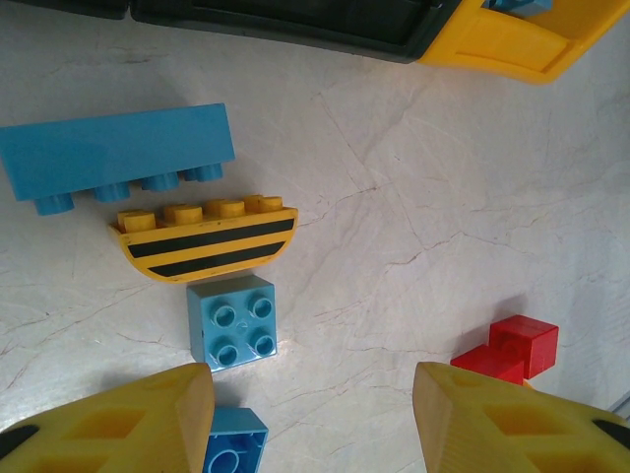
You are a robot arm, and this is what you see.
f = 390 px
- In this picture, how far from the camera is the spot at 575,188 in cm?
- Maybe 34 cm.
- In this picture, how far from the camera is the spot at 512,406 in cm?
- Maybe 7 cm.
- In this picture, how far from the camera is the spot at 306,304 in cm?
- Maybe 19 cm.
